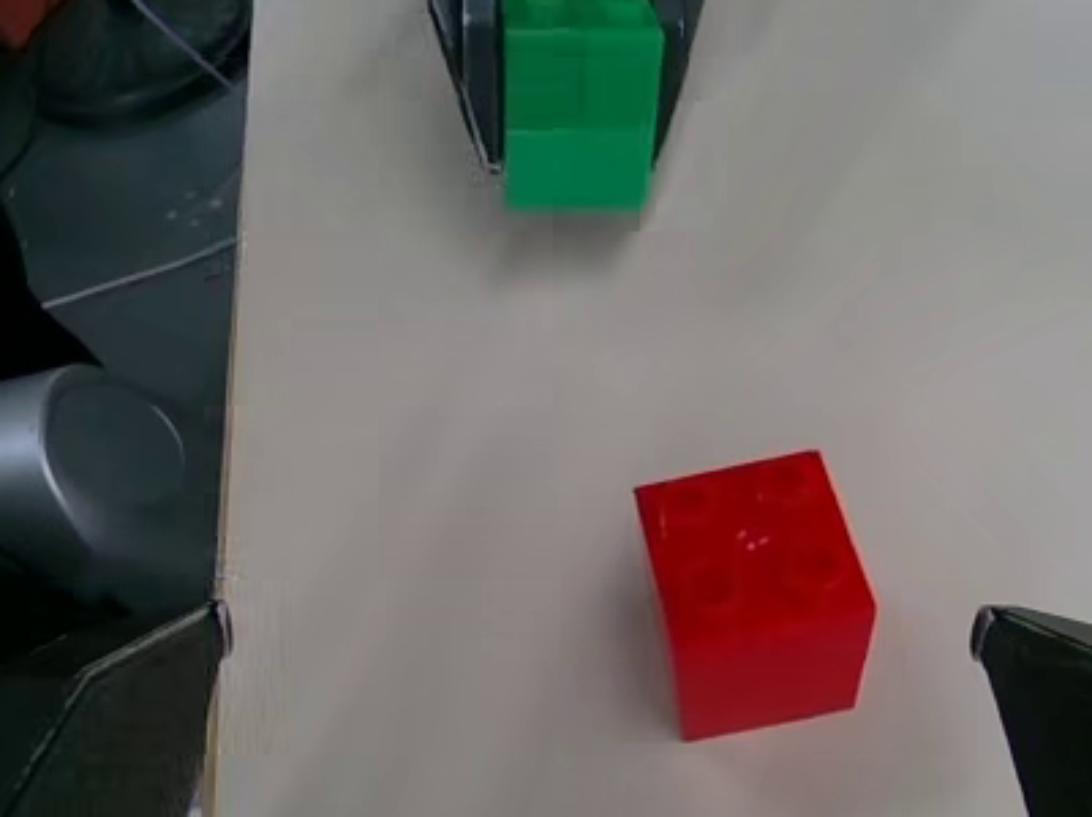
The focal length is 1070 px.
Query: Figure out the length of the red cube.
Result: About 1.7 inches
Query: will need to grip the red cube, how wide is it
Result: About 1.2 inches
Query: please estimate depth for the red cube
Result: About 6.1 inches
